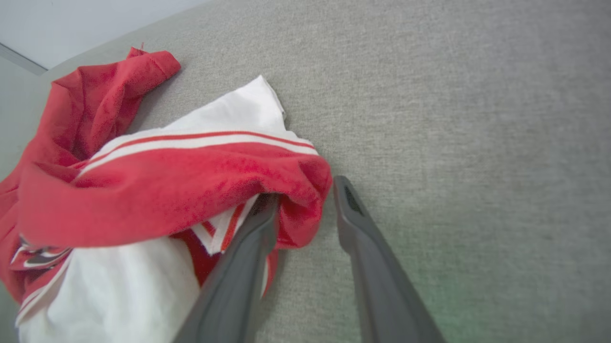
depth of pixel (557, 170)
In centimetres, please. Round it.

10 cm

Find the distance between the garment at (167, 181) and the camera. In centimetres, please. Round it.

9 cm

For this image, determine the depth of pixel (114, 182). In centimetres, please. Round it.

10 cm

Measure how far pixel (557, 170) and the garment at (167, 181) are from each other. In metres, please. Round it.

0.16 m

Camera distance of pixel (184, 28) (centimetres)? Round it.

26 cm

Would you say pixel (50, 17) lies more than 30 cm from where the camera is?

Yes

